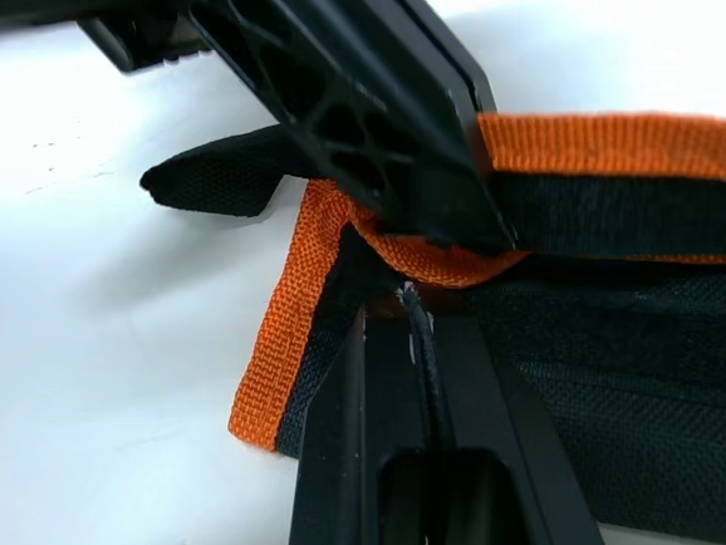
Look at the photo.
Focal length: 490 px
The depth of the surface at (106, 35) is 3.5 in.
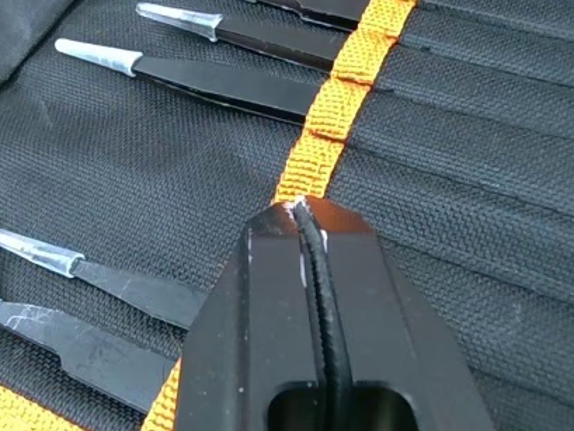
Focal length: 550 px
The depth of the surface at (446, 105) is 4.5 in.
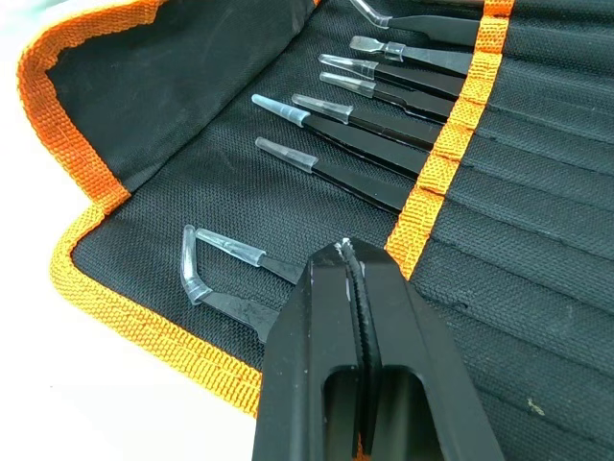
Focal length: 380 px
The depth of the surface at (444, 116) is 5.1 in.
